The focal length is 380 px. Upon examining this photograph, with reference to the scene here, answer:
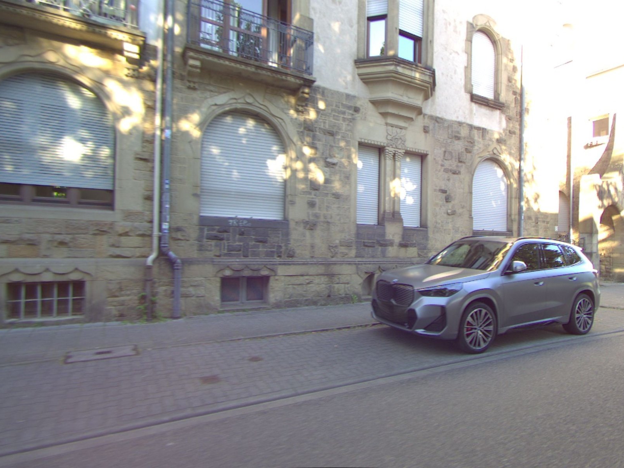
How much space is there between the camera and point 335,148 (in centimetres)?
871

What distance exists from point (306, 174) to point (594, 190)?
12151 mm

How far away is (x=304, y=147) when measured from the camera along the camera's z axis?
839 centimetres

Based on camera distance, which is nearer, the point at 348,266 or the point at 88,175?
the point at 88,175

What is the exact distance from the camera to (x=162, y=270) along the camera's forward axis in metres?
7.06

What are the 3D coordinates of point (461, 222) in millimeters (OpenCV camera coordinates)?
(4206, -325, 10552)

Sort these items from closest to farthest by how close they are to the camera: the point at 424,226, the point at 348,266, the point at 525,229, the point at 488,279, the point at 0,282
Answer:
1. the point at 488,279
2. the point at 0,282
3. the point at 348,266
4. the point at 424,226
5. the point at 525,229

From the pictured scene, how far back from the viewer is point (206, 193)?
766 cm

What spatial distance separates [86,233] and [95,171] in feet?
3.47

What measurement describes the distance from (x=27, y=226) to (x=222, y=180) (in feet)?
10.5

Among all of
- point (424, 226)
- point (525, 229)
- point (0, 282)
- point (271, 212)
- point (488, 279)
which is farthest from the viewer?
point (525, 229)

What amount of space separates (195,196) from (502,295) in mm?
5552

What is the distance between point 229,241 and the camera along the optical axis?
767 centimetres

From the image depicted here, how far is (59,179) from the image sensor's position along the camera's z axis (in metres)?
6.66

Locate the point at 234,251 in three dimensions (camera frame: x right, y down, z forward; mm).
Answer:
(-1526, 334, 7717)

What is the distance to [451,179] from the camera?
10.4 meters

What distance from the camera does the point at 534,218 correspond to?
12.1 m

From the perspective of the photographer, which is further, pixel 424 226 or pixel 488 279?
pixel 424 226

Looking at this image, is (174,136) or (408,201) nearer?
(174,136)

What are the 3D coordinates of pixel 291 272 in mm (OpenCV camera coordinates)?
(-428, 775, 8156)

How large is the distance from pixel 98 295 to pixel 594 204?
52.9ft

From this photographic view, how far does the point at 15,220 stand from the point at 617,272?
19177 millimetres

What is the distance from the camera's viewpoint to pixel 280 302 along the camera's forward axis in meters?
8.02
